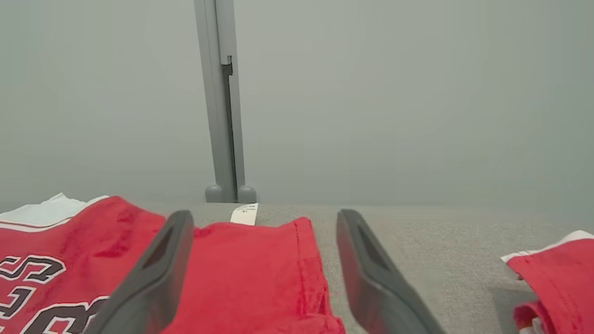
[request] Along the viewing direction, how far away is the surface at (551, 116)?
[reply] It's about 0.671 meters away.
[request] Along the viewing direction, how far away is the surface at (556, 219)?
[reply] It's about 0.396 meters away.
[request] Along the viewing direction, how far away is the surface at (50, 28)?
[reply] It's about 0.626 meters away.
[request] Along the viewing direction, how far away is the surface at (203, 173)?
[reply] It's about 0.731 meters away.
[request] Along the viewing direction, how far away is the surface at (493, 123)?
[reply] It's about 0.679 meters away.
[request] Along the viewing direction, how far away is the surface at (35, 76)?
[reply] It's about 0.659 meters away.
